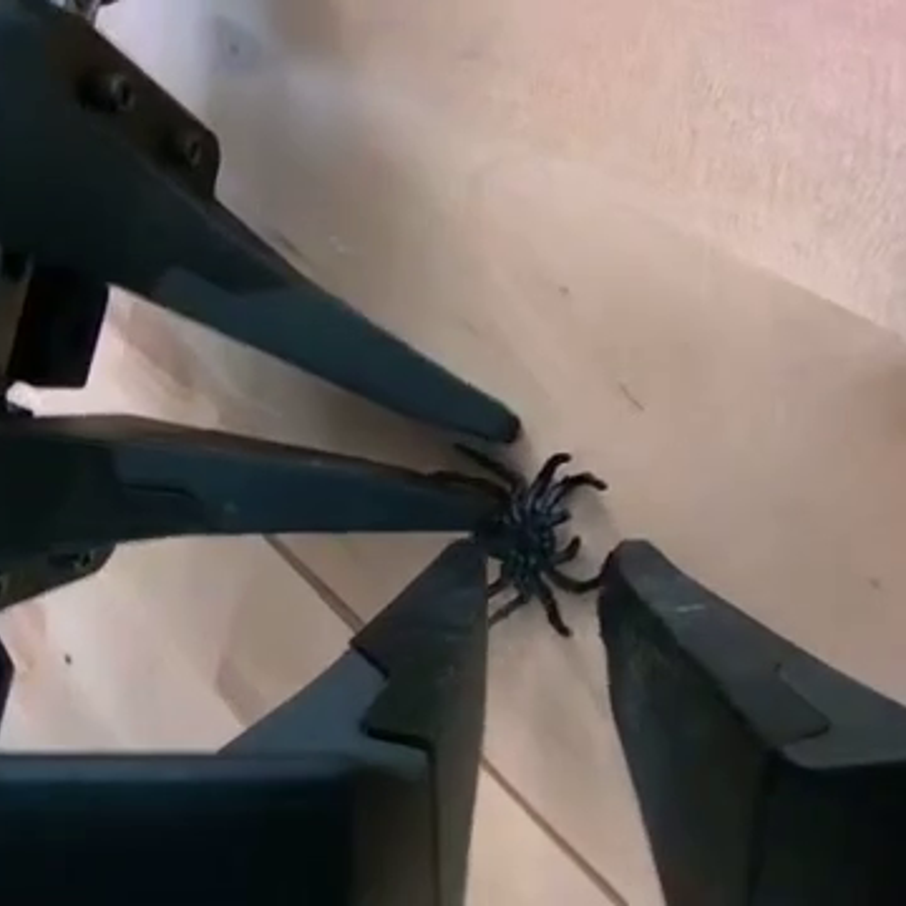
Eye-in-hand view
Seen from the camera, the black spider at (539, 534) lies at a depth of 0.11 m.
